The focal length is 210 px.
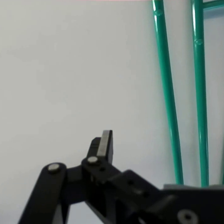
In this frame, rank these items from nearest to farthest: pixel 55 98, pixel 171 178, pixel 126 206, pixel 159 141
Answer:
pixel 126 206
pixel 55 98
pixel 159 141
pixel 171 178

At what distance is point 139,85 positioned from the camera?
20.5 cm

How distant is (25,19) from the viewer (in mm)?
177

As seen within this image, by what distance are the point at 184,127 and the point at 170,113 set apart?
3.0 cm

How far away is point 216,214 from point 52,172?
0.075m

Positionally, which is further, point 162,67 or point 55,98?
point 55,98

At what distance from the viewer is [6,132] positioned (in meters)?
0.230

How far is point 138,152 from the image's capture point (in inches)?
9.69

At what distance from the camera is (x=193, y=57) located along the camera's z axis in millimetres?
190

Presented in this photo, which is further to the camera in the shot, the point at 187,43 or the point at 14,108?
the point at 14,108

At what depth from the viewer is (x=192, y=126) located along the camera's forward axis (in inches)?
9.04

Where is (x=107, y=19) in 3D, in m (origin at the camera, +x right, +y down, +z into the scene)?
(-0.003, -0.076, 0.176)

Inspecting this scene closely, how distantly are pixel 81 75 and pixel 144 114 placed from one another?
0.076m

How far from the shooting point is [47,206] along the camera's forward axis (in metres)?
0.084

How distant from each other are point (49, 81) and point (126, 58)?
74mm

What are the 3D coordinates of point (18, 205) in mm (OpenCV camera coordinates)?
(-119, 120, 285)

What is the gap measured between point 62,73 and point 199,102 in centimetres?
13.6

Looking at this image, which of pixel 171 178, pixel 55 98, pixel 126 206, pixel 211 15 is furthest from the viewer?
pixel 171 178

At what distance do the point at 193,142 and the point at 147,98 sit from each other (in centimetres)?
8.1

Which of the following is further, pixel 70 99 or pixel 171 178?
pixel 171 178

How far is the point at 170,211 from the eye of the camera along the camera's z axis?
0.072 meters

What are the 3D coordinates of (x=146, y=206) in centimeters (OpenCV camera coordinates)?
(1.3, 3.4, 7.7)

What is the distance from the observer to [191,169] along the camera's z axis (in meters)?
0.261
